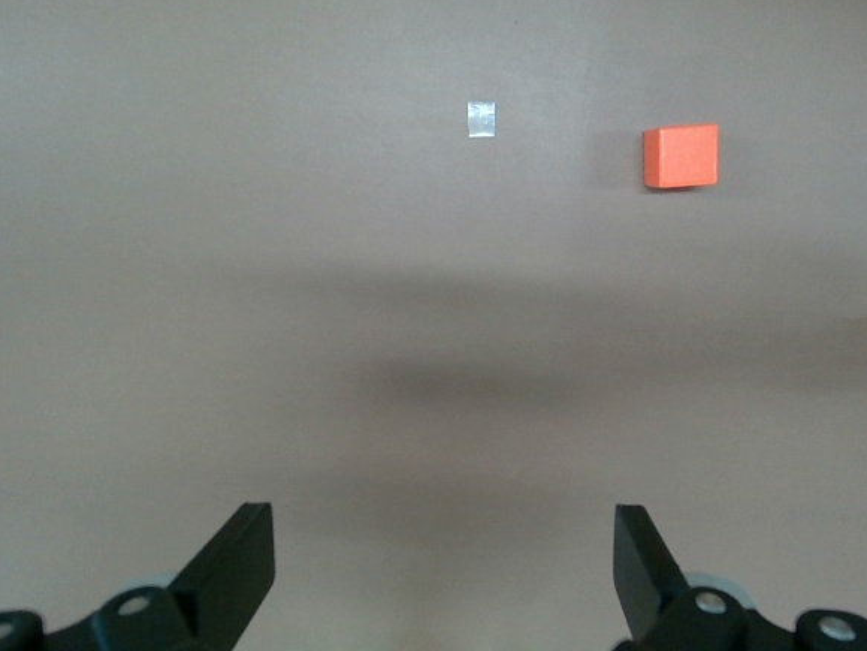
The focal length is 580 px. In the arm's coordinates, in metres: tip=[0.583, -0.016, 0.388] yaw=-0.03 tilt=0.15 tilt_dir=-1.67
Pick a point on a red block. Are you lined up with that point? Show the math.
Red block: at (680, 156)
Going straight down, the gripper lands at: (474, 267)
Error right in the image ~ 0.174 m
Error up in the image ~ 0.097 m
Image right, in the arm's axes = (cos(yaw), sin(yaw)) = (cos(-0.03), sin(-0.03)) = (1.000, -0.030)
Image up, in the arm's axes = (-sin(yaw), cos(yaw)) = (0.030, 1.000)
Move = error right * image right + error up * image up = 0.174 * (1.000, -0.030) + 0.097 * (0.030, 1.000) = (0.177, 0.092) m
New position = tip + move = (0.583, -0.016) + (0.177, 0.092) = (0.760, 0.076) m
Distance to move = sqrt(0.177**2 + 0.092**2) = 0.199 m
Lined up (within 0.02 m)? 0.199 >= 0.02, so no
